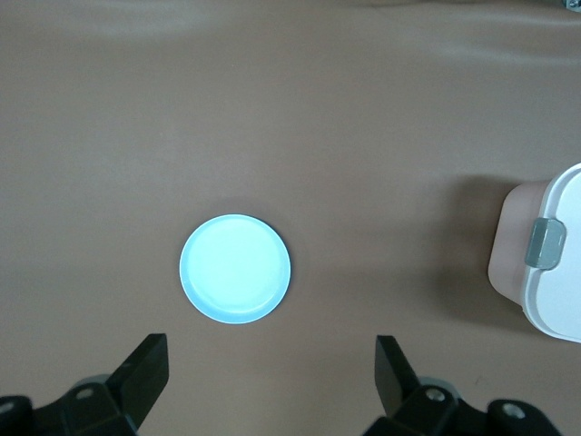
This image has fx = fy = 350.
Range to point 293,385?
I'd say 62.3 cm.
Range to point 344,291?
I'd say 61.1 cm.
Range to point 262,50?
I'd say 58.1 cm.
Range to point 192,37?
I'd say 57.9 cm.
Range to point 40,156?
I'd say 59.4 cm.
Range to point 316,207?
I'd say 60.0 cm.
